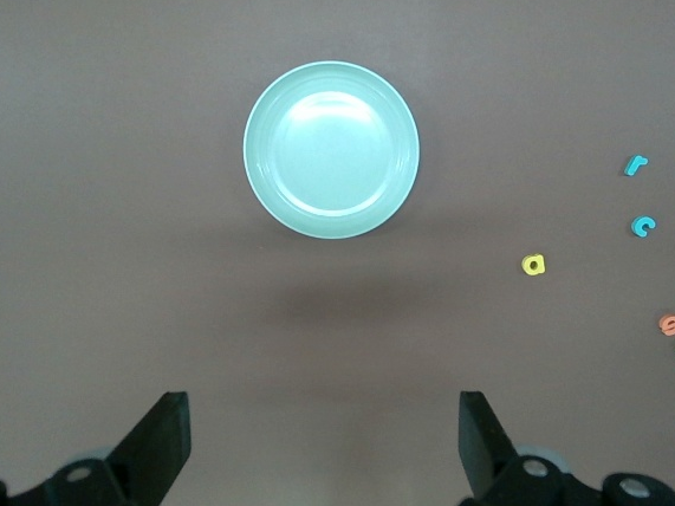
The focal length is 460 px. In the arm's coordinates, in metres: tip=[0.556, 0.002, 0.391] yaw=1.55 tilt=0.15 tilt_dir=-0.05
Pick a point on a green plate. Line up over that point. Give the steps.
Green plate: at (331, 151)
Spot straight below the gripper: (347, 204)
Gap right in the image ≈ -0.017 m
Gap up in the image ≈ 0.062 m
Image right, in the arm's axes = (cos(yaw), sin(yaw)) = (cos(1.55), sin(1.55)) = (0.021, 1.000)
Image up, in the arm's axes = (-sin(yaw), cos(yaw)) = (-1.000, 0.021)
Move = gap right × image right + gap up × image up = -0.017 × (0.021, 1.000) + 0.062 × (-1.000, 0.021) = (-0.062, -0.016) m
Target = tip + move = (0.556, 0.002) + (-0.062, -0.016) = (0.494, -0.014) m
Distance to move = √((-0.062)² + (-0.016)²) = 0.064 m
Lined up already (within 0.02 m)? 0.064 ≥ 0.02, so no
